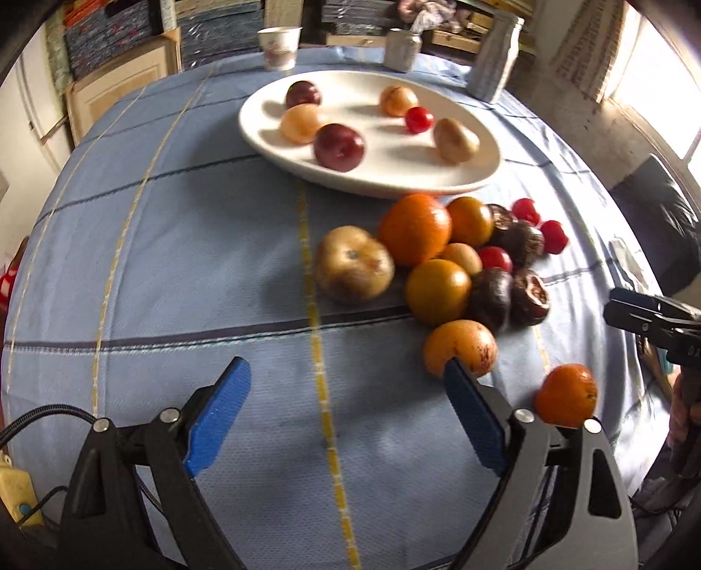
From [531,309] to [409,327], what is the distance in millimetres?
86

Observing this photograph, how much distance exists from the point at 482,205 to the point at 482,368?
0.112 metres

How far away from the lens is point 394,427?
129 millimetres

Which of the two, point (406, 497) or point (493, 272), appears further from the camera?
point (493, 272)

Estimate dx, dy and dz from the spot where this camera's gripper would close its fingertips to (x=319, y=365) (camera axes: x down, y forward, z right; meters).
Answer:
(0.006, 0.011, -0.014)

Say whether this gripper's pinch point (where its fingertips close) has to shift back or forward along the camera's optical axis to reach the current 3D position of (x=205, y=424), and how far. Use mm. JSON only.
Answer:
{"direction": "back", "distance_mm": 61}

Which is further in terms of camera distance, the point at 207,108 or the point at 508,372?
the point at 207,108

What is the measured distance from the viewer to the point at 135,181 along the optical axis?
19.4 cm

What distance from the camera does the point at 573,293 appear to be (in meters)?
0.183

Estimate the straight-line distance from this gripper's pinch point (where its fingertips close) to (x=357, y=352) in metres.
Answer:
0.017

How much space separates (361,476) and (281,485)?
41 mm

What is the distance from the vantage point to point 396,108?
24.7cm

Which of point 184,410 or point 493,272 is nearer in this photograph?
point 184,410

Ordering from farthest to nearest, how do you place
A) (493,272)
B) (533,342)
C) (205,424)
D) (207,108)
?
1. (207,108)
2. (533,342)
3. (493,272)
4. (205,424)

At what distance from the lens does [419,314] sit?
14.5cm

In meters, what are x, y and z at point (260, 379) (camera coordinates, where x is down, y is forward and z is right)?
(0.048, 0.134, -0.047)

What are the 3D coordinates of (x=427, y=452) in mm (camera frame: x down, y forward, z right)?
(89, 123, 44)

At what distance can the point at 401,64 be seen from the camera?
14.50 inches

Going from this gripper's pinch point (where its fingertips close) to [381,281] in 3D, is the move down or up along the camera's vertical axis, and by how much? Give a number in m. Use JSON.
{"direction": "up", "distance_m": 0.039}

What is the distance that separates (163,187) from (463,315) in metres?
0.262

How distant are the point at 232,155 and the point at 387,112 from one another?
0.575ft

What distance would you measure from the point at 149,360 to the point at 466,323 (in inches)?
7.16

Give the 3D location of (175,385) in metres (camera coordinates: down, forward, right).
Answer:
(0.055, 0.125, -0.099)

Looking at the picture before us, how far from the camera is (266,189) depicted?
196 millimetres

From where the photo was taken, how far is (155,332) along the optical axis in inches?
5.40

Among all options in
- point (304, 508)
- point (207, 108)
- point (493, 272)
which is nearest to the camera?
point (304, 508)

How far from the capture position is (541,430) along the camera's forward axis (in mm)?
58
